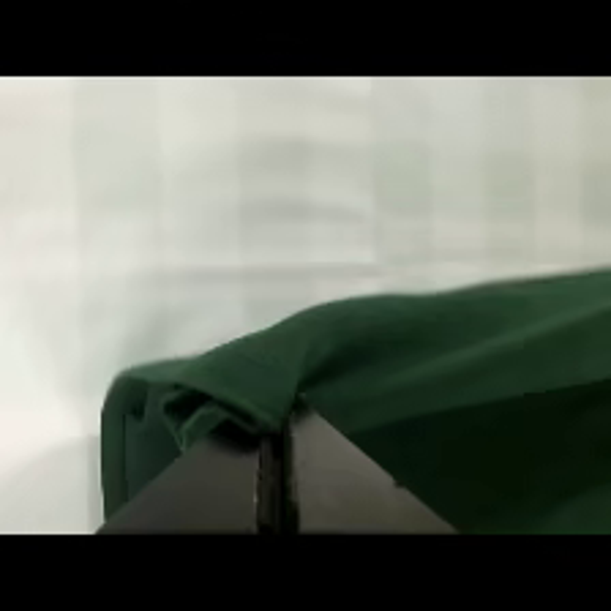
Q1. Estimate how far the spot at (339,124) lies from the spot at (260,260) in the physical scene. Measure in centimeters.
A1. around 8.8 centimeters

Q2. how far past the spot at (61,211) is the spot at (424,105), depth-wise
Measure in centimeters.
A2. around 8.2 centimeters

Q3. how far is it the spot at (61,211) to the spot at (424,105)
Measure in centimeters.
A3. around 21.0 centimeters

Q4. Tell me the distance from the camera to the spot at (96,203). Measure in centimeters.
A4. around 29.8 centimeters

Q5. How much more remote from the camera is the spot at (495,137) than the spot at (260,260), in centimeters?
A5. around 6.4 centimeters

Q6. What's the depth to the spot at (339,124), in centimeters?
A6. around 35.1 centimeters

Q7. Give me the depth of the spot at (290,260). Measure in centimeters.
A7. around 33.8 centimeters

